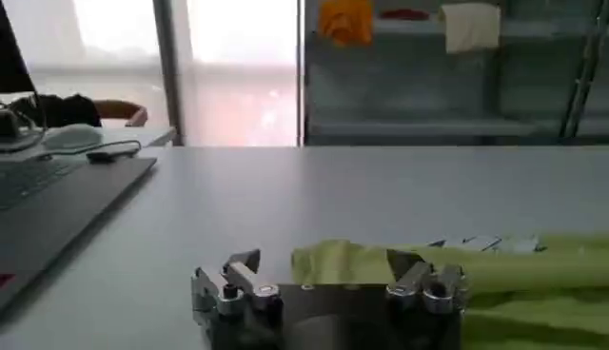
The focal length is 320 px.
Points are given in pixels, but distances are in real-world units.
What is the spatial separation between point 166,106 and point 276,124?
23.97 inches

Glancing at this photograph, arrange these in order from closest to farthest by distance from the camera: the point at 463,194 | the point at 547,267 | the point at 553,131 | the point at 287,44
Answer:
the point at 547,267 → the point at 463,194 → the point at 553,131 → the point at 287,44

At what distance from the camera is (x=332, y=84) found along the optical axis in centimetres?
148.7

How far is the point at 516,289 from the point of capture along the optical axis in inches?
9.61

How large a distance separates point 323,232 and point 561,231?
0.257m

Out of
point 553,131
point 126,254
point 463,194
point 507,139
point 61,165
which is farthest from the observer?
point 507,139

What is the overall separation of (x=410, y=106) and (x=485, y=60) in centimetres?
40.7

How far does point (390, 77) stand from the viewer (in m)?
1.489

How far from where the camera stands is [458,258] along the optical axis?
0.280m

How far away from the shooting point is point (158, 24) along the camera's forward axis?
1.580 m

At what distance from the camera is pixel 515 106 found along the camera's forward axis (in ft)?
4.934

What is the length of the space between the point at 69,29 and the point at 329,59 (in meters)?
1.354

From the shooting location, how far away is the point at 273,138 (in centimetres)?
177.9

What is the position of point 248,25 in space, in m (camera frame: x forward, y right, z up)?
(1.579, -0.287, 0.777)

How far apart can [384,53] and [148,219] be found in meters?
1.373

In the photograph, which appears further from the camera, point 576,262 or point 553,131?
point 553,131

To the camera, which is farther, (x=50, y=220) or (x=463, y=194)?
(x=463, y=194)

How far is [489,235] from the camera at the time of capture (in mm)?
326

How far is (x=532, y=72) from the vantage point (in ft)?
4.807

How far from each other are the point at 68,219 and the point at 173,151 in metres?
0.304

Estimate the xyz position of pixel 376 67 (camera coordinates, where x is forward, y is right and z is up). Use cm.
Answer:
(146.8, 33.2, 52.5)

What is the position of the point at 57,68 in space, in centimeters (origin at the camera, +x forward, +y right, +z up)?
(166.9, -132.9, 59.5)

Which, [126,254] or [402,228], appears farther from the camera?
[402,228]
